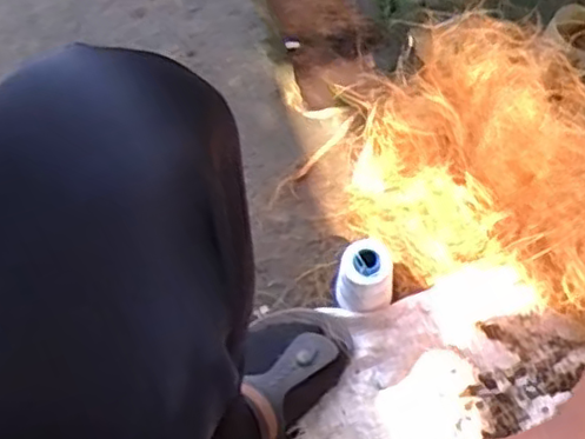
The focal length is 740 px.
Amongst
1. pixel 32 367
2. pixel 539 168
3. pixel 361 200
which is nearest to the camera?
pixel 32 367

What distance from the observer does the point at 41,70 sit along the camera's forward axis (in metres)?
0.369

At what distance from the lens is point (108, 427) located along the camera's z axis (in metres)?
0.371

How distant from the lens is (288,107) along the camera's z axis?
0.910m

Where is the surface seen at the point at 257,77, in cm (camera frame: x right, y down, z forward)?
(-4.4, -17.9, 93.4)

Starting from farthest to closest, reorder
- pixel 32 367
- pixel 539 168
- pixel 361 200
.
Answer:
pixel 361 200
pixel 539 168
pixel 32 367

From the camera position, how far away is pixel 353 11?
3.741ft

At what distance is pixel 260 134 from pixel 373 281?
0.276 metres

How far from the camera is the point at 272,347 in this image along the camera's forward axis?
756 millimetres

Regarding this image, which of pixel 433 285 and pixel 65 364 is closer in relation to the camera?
pixel 65 364

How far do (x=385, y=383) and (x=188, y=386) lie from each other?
1.360 feet

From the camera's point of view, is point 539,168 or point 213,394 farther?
point 539,168

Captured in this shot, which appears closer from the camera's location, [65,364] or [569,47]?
[65,364]

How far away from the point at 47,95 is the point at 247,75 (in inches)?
23.10

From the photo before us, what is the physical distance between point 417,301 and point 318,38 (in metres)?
0.540

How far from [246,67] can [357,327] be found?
0.374m

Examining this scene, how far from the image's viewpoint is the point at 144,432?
0.378 meters

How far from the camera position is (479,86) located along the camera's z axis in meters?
0.802

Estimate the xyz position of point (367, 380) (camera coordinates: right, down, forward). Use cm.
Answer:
(7.7, 16.5, 76.6)

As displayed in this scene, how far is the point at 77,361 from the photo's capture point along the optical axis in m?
0.368

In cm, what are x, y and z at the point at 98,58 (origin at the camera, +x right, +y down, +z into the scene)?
(-9.6, -8.0, 37.0)

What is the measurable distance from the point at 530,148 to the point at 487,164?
0.046 meters

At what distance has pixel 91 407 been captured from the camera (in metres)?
0.369
